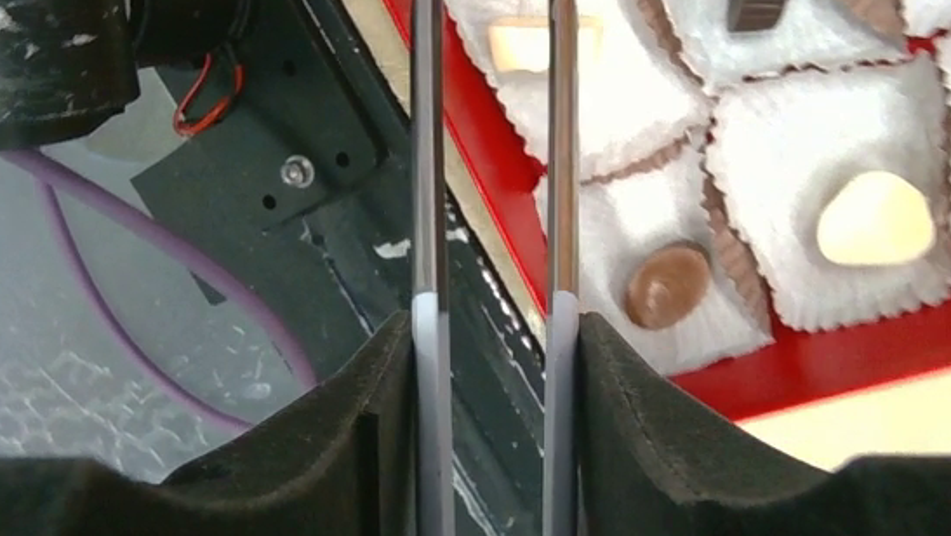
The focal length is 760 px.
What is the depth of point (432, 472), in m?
0.12
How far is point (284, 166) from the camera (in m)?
0.30
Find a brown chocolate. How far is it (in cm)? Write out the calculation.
Position in the image: (668, 286)
Endpoints: (632, 321), (702, 251)
Apparent span = sqrt((702 - 632)**2 + (321 - 251)**2) = 99 px
Actual span ~ 3.6 cm
Depth = focal length * actual span / apparent span = 760 * 3.6 / 99 = 27.6 cm
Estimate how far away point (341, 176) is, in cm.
29.7
